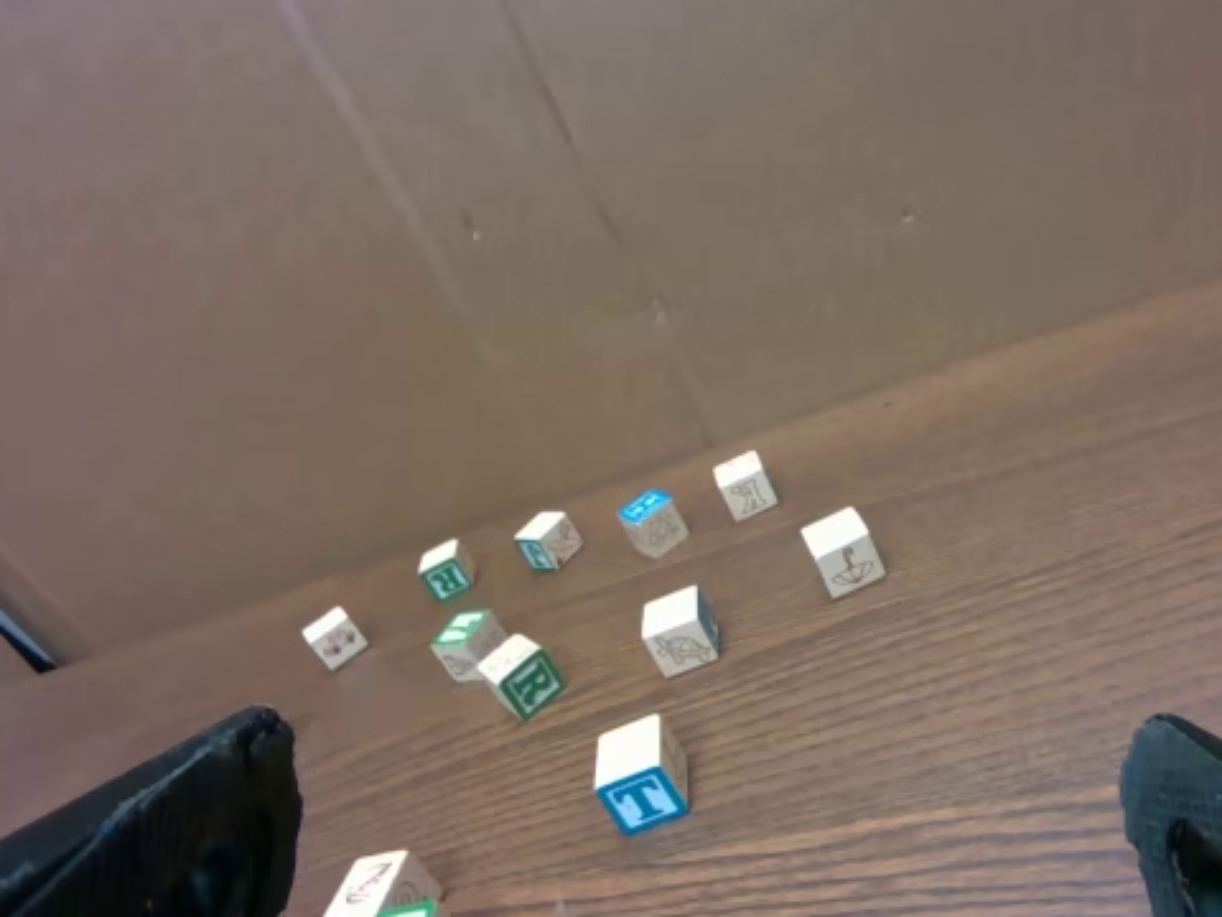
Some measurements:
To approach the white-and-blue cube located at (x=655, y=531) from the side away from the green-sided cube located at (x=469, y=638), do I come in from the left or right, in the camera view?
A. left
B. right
B.
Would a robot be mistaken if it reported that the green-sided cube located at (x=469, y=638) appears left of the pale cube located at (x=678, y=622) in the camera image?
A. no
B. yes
A.
